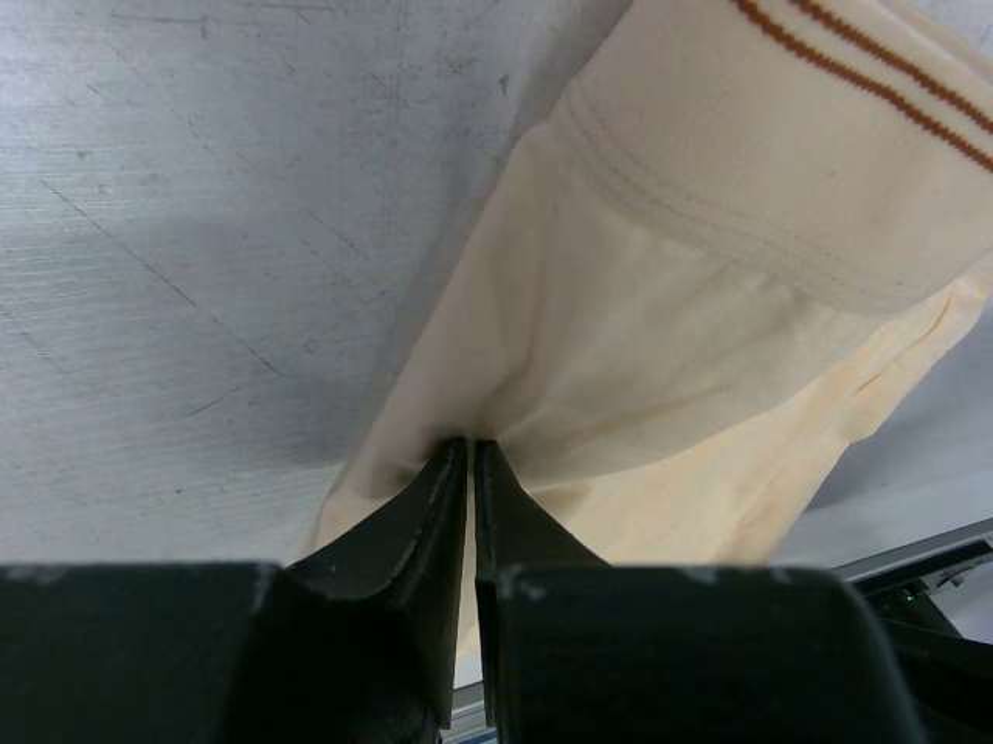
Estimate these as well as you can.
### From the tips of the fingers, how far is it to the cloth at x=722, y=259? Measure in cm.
7.1 cm

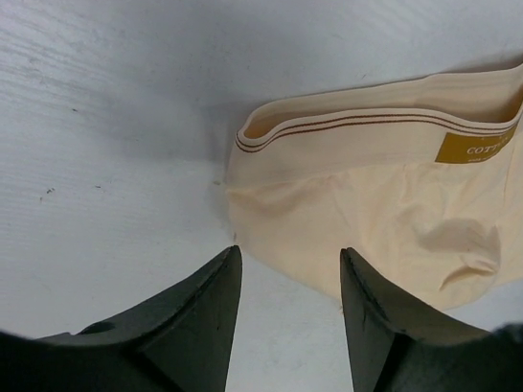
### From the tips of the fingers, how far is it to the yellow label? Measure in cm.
12.0 cm

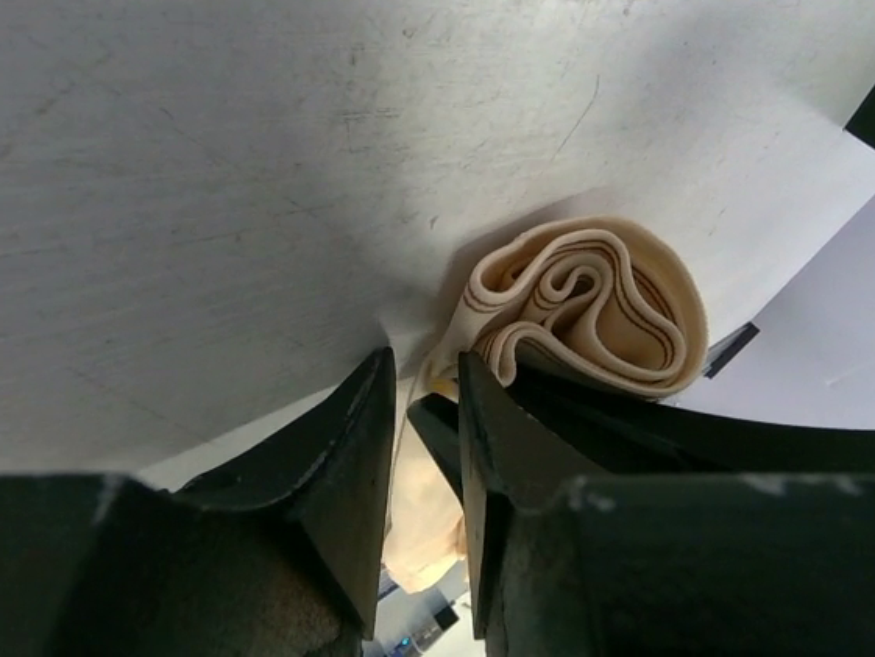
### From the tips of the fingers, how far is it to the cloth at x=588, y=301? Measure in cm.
4.2 cm

